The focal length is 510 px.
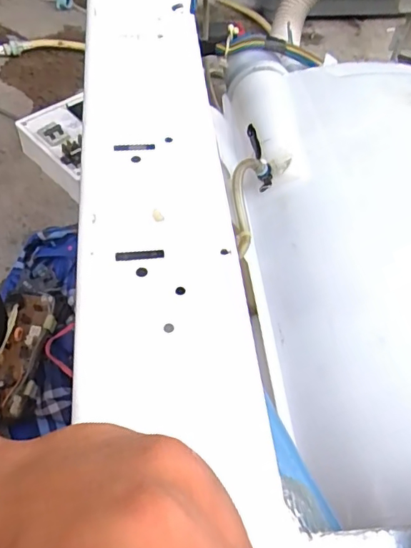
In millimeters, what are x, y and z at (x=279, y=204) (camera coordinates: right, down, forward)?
(60, -56, 413)

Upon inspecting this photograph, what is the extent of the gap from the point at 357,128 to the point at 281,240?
0.408ft

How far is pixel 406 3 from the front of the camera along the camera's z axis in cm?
68.4

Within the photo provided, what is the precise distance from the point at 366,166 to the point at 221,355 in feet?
0.87

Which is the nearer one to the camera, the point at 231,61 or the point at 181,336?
the point at 181,336

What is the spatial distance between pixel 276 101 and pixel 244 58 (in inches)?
3.07

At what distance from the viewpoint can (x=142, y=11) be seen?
1.120ft

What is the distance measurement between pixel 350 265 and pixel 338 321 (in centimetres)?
4.5

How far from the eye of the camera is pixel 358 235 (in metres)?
0.37

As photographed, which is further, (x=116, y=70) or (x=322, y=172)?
(x=322, y=172)

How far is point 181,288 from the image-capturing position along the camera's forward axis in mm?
216

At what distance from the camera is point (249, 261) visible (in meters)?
0.37

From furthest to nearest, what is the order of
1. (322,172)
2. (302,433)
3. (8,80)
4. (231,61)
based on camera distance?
1. (8,80)
2. (231,61)
3. (322,172)
4. (302,433)

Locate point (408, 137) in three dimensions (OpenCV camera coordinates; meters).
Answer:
(0.170, -0.115, 0.427)

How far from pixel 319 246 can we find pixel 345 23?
1.42m

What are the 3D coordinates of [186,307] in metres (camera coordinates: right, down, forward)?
(-0.008, 0.014, 0.212)

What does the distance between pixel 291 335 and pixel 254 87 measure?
0.25 m

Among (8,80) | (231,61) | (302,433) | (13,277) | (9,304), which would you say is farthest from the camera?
(8,80)

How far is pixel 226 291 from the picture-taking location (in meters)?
0.22

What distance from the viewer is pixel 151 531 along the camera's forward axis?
110 millimetres

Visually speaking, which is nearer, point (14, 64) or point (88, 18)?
point (88, 18)

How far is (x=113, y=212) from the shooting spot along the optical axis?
9.50 inches

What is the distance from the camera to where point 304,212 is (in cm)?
39.6
